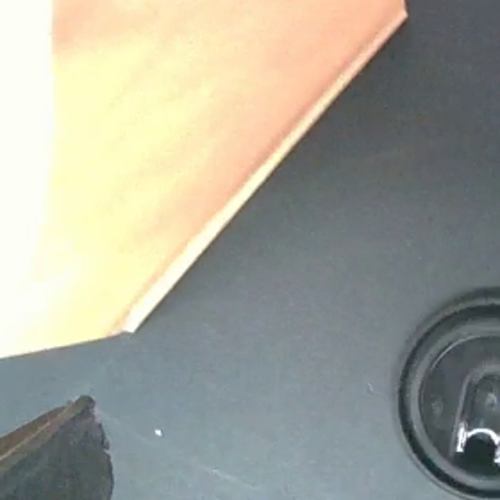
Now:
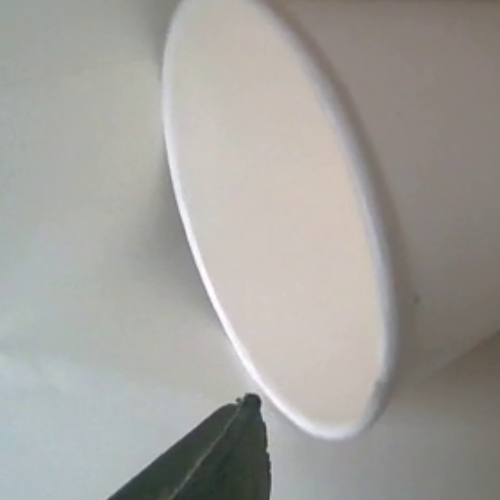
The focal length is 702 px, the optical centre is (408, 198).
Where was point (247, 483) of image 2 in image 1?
on the gripper
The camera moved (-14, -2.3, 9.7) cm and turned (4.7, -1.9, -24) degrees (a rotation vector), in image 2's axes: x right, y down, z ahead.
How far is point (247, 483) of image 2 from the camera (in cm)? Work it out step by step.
Same point in image 1: it moves with the camera, so can't triangulate
Depth ~ 8.8 cm
